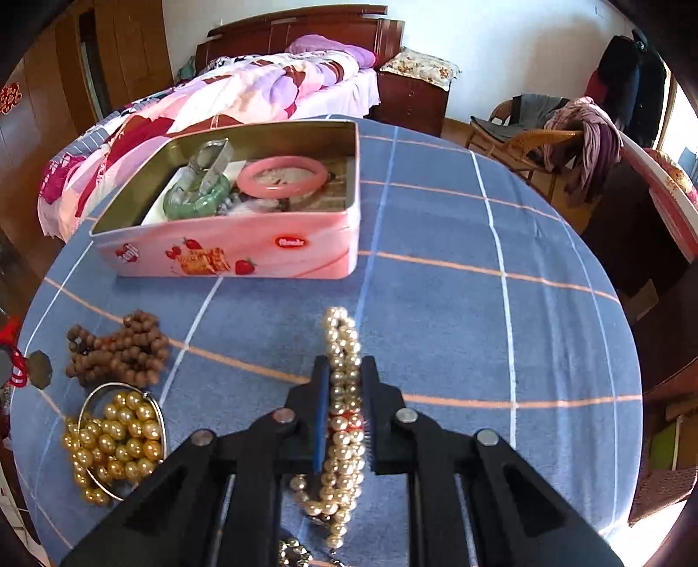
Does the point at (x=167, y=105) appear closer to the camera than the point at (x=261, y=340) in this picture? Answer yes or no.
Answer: No
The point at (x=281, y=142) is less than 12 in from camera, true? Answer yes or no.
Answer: Yes
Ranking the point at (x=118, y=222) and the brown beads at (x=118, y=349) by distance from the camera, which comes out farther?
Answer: The point at (x=118, y=222)
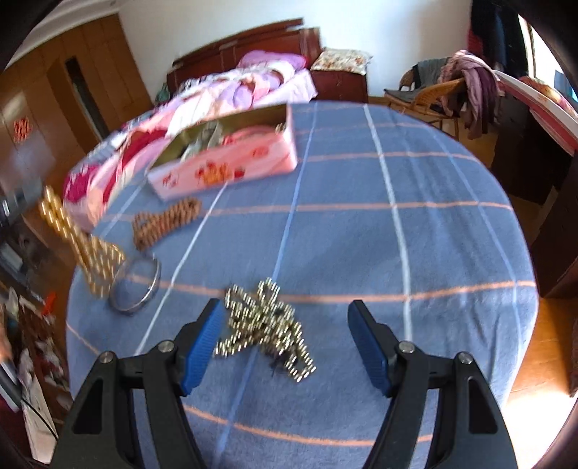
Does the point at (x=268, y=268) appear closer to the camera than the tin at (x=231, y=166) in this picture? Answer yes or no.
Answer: Yes
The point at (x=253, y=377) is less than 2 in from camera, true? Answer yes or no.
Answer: No
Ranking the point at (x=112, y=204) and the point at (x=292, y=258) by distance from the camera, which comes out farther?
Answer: The point at (x=112, y=204)
